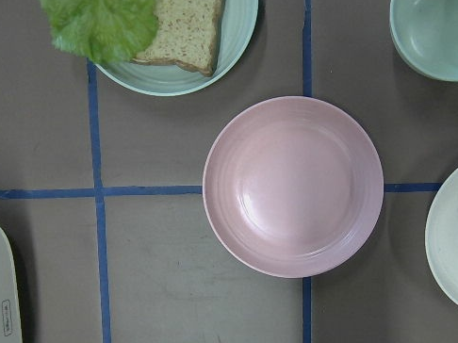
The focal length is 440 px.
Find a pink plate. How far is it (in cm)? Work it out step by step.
Position in the image: (293, 185)
Edge pixels: (292, 96), (292, 278)
Size in pixels = 278 − 96 = 182 px
Real size ≈ 20.8 cm
Depth = focal length × real size ÷ size in pixels = 440 × 20.8 ÷ 182 = 50.3 cm
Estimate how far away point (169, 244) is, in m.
0.52
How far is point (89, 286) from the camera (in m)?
0.52
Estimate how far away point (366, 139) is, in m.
0.49
